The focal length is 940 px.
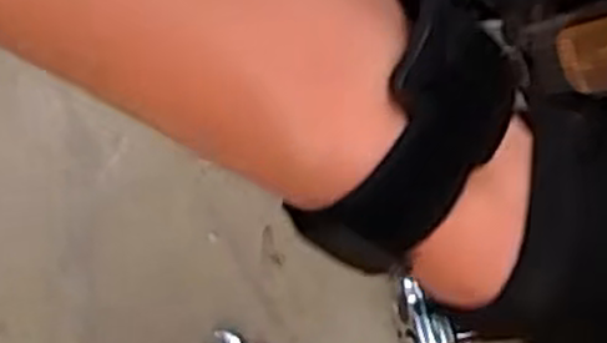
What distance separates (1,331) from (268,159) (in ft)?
1.26

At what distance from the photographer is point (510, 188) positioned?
0.727 ft

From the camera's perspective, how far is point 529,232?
218 mm

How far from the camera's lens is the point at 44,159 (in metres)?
0.58

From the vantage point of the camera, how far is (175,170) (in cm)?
58.1

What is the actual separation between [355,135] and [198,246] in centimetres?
37.6

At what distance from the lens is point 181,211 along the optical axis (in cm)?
57.5

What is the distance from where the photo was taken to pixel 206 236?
0.57 meters

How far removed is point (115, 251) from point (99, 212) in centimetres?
2.7

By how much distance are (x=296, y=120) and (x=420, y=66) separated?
2.9cm

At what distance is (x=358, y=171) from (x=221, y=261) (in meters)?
0.37

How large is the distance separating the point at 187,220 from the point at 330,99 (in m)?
0.38

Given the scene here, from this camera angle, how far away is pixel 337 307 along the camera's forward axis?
556 millimetres

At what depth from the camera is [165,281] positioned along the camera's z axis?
56.1 centimetres

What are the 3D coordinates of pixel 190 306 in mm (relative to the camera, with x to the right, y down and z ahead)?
(-68, 81, 556)

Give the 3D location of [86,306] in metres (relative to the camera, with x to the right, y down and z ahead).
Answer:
(-0.130, 0.081, 0.551)

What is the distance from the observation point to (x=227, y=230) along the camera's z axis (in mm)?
573

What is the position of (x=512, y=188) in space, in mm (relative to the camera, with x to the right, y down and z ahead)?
(48, 4, 222)
